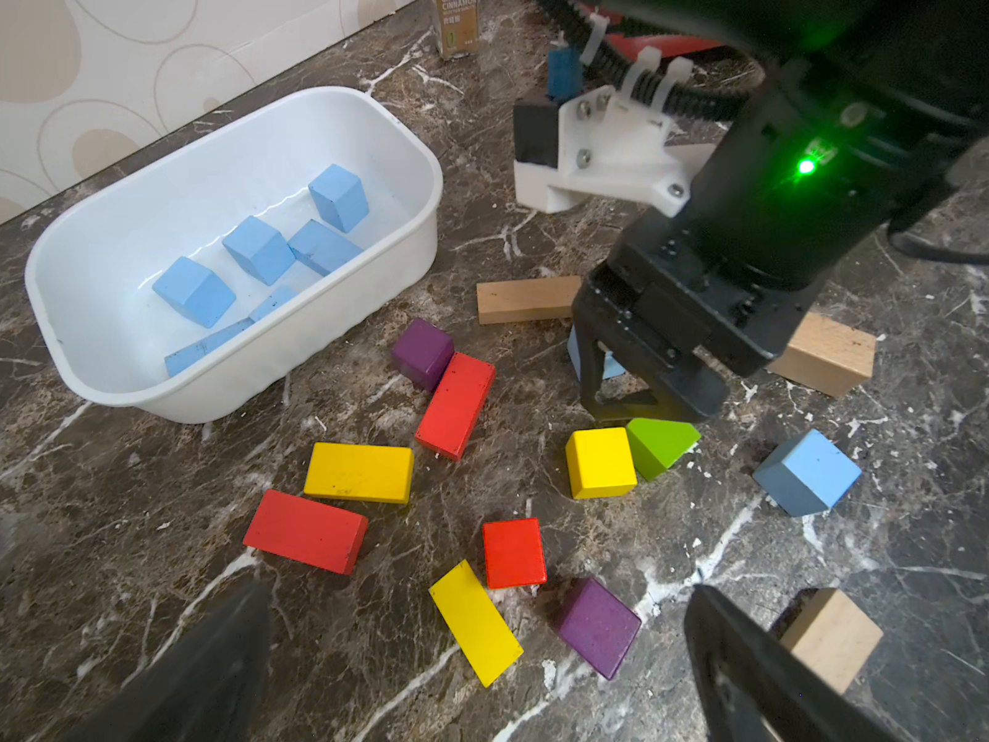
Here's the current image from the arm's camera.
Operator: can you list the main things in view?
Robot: colored blocks, white tub, black robot gripper, dark marbled surface
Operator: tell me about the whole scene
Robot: a dark marbled surface is scattered with red, yellow, purple, green, blue and plain wooden blocks. a white tub on the left holds several blue blocks, and a black robot gripper with a glowing green light reaches in from the upper right. behind the tub there's a pale surface with a circle pattern.
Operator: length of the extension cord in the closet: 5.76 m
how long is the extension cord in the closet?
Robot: the extension cord in the closet is 5.76 m long.
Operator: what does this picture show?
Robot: a robot gripper is reaching over colorful blocks on a dark marbled surface, next to a white tub with blue blocks inside.
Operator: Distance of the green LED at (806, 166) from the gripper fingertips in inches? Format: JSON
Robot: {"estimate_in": 5.6}
